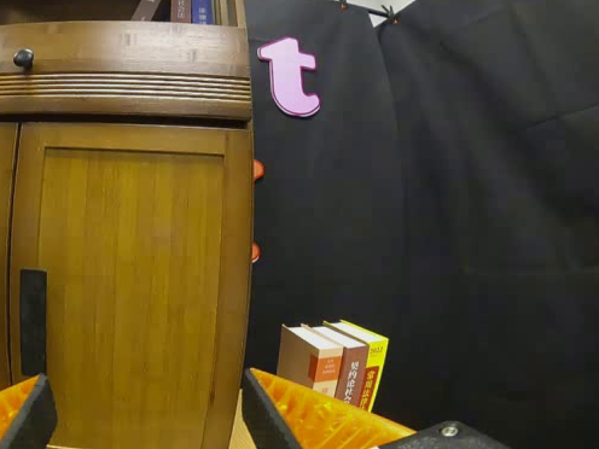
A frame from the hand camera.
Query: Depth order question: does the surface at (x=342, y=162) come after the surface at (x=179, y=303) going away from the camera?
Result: yes
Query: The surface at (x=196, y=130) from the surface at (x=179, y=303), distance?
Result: 0.233 m
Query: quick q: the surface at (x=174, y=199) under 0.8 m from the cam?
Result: yes
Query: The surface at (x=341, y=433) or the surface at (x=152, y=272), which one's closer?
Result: the surface at (x=341, y=433)
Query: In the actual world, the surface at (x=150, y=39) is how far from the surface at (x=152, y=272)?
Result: 0.341 m
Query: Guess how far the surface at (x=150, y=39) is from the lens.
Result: 0.424 m
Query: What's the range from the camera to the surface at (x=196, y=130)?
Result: 0.433 m
